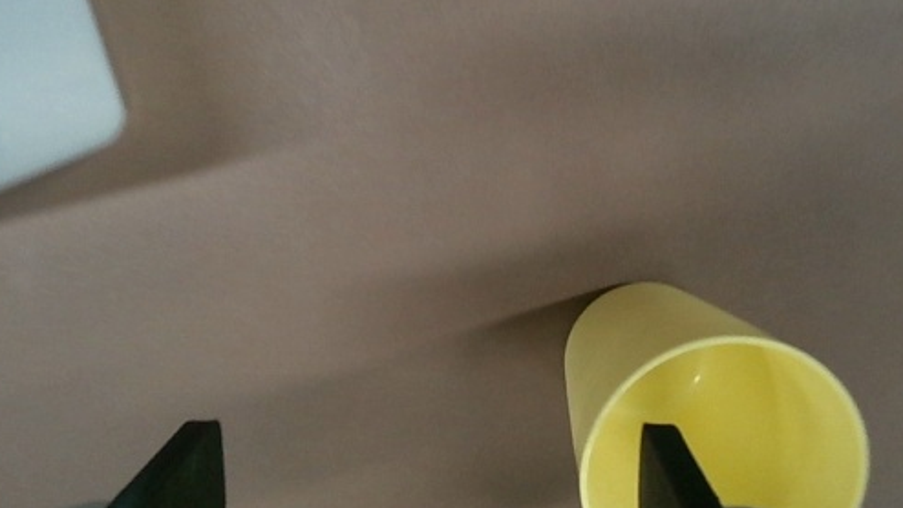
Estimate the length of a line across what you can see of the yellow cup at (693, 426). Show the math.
Physical size ≈ 7.0 cm
Edge pixels: (574, 446), (850, 400)
Apparent size = √((850 - 574)² + (446 - 400)²) = 280 px
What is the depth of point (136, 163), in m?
0.241
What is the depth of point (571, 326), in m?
0.258
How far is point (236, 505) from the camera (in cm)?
26.5
